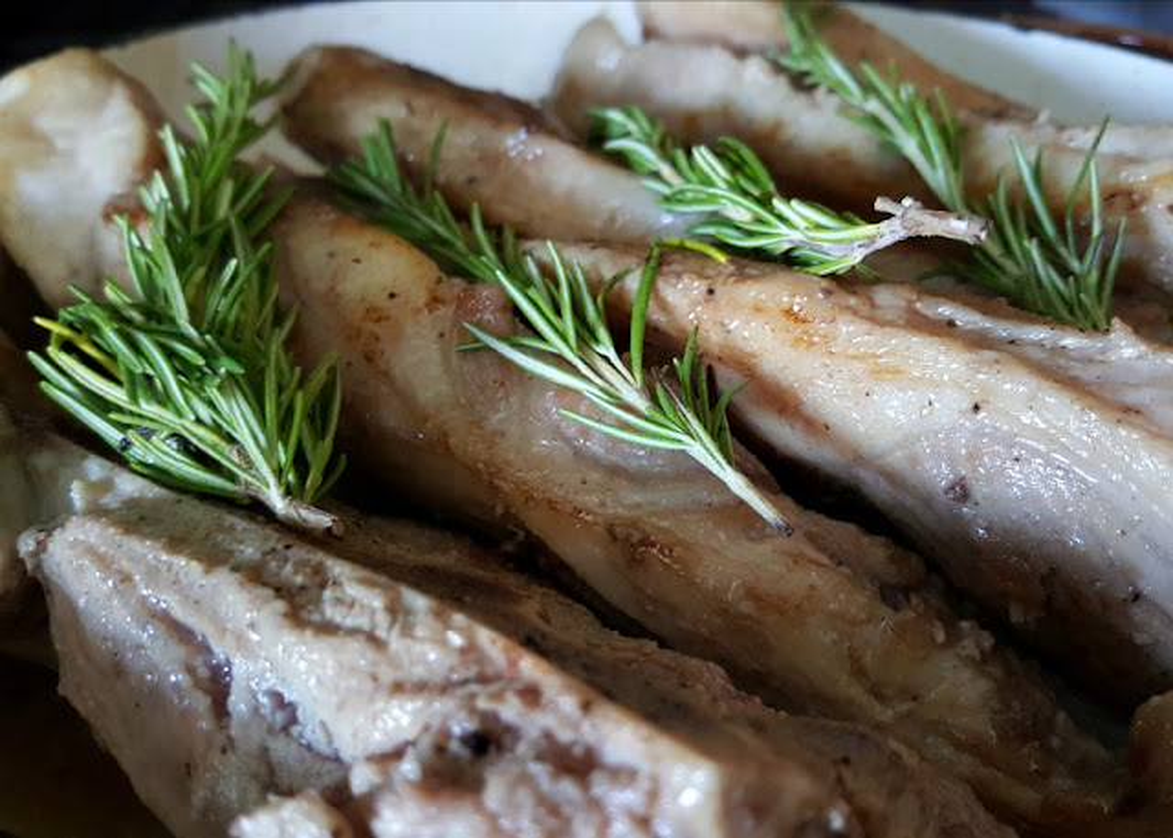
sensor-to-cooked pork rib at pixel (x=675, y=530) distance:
23.2 centimeters.
